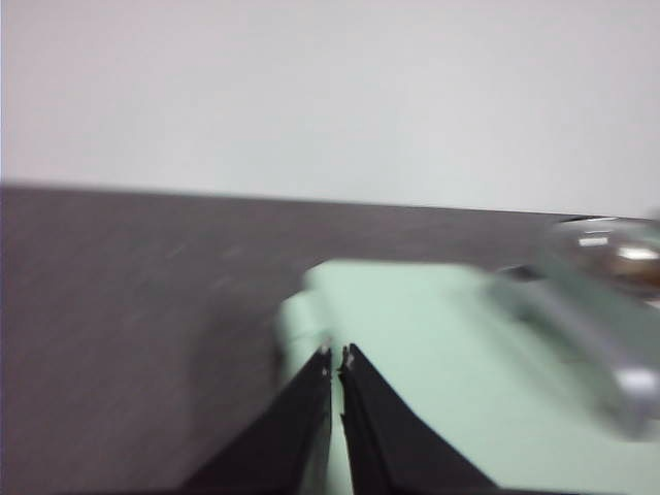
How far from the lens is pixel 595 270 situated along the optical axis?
331 millimetres

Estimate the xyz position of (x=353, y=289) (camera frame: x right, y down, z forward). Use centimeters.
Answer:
(1.2, 3.2, 35.8)

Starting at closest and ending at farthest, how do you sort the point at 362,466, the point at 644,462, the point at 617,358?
1. the point at 362,466
2. the point at 644,462
3. the point at 617,358

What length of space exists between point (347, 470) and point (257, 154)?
22.05 inches

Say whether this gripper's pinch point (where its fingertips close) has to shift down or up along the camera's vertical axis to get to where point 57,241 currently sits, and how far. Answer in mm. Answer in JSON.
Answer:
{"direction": "up", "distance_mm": 36}

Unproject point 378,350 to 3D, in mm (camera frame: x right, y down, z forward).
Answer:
(26, 65, 296)

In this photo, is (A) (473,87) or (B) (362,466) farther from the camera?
(A) (473,87)

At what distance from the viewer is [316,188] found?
764 mm

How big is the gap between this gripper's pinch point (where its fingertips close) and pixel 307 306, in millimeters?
219

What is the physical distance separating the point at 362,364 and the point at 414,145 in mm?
707

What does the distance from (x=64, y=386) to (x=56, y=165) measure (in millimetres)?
414

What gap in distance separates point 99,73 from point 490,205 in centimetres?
66.8

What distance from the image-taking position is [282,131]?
704 millimetres

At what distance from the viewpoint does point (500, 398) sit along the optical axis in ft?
0.88

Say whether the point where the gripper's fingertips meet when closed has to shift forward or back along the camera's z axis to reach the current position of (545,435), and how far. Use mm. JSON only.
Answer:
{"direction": "forward", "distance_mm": 124}

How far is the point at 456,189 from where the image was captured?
0.84m

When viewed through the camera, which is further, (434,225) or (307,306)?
(434,225)

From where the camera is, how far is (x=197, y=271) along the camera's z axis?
509mm

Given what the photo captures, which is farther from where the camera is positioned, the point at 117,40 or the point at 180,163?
the point at 180,163

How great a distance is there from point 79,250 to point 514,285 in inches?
17.29

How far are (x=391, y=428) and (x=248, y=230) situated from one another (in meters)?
0.56

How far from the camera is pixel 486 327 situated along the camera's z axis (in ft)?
1.10

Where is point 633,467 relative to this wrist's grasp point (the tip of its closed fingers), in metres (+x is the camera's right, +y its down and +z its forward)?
(0.147, 0.081, 0.111)

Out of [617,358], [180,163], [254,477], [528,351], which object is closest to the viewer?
[254,477]

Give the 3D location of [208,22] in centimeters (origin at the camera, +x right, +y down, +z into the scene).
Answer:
(-16.8, -29.5, 61.4)

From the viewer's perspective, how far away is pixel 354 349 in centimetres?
11.6

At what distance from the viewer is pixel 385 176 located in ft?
2.59
